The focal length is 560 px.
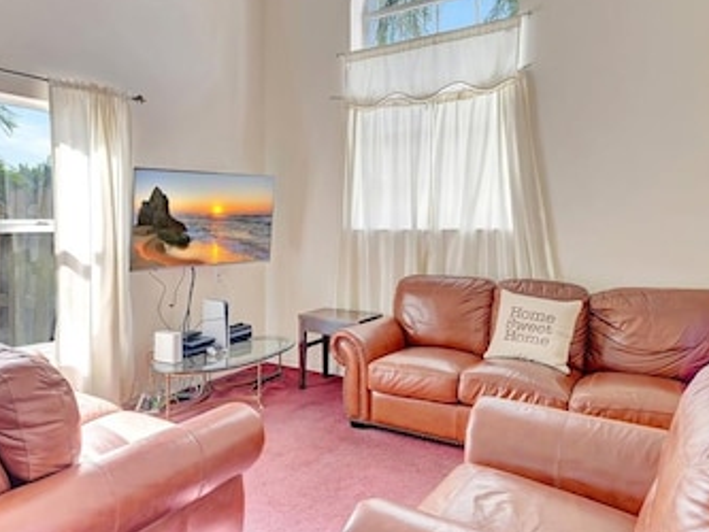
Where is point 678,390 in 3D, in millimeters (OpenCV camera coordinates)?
(1483, 563, 2915)

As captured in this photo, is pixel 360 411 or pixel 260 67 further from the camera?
pixel 260 67

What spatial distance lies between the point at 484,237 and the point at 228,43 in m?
2.43

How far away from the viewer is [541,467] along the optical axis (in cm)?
188

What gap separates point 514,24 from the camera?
11.9ft

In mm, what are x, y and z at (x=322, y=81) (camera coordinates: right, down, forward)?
(-270, -1467, 4352)

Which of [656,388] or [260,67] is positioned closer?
[656,388]

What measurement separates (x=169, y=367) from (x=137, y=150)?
56.8 inches

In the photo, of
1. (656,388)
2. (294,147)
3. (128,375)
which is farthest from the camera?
(294,147)

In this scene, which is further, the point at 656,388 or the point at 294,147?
the point at 294,147

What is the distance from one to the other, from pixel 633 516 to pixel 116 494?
55.3 inches

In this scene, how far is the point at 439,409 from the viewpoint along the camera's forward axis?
10.3ft

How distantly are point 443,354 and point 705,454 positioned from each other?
2.29 m

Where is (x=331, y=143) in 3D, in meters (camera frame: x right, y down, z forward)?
(-0.20, -0.97, 4.36)

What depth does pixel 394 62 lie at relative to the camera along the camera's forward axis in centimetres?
405

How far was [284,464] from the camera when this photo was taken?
2852 mm

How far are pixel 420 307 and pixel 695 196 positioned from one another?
1.65 meters

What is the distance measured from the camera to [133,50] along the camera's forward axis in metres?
3.42

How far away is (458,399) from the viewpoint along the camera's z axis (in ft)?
10.1

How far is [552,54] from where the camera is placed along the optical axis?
363cm

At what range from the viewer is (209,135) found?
13.4ft

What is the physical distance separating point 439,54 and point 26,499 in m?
3.56

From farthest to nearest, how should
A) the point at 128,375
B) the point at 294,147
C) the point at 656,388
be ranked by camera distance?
the point at 294,147 > the point at 128,375 > the point at 656,388
